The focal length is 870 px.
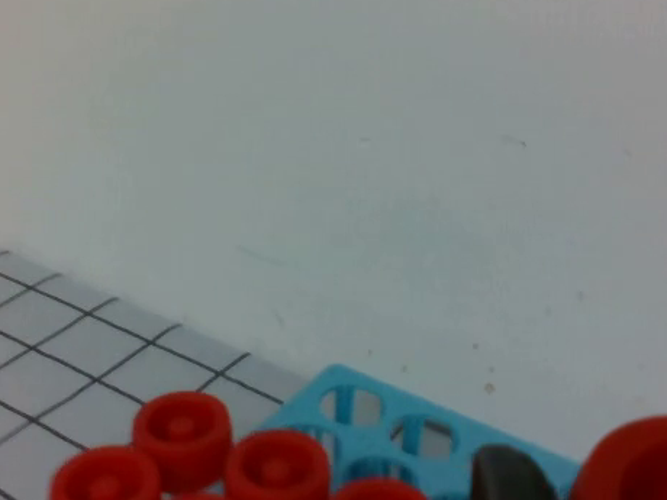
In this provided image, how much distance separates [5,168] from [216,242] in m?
0.166

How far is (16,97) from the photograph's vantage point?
496 mm

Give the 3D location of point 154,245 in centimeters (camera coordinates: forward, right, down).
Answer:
(47.8, -9.9, -0.2)

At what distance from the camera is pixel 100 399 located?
0.441 meters

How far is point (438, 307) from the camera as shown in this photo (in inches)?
15.38

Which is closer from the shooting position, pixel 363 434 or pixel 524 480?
pixel 524 480

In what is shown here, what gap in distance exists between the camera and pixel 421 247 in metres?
0.384

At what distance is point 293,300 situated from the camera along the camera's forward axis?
1.432 ft

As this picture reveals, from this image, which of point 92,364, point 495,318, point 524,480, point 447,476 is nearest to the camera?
point 524,480

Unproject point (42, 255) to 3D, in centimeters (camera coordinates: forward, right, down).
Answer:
(54.0, -18.2, 0.4)

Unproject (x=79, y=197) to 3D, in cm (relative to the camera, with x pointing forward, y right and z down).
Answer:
(49.8, -14.6, -3.0)

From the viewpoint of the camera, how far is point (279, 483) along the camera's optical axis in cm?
24.4

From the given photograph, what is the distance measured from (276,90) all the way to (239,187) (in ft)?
0.184

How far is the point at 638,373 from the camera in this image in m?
0.351

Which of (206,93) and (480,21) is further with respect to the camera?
(206,93)

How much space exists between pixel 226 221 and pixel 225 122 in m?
0.052

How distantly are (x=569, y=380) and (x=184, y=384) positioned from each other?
0.635 feet

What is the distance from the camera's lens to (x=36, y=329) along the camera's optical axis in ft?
1.628

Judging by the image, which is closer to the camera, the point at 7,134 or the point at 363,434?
the point at 363,434

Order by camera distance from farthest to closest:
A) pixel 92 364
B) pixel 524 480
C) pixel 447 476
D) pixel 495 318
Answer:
1. pixel 92 364
2. pixel 495 318
3. pixel 447 476
4. pixel 524 480

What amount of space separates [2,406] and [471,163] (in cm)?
26.3

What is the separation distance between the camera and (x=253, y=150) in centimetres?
41.5
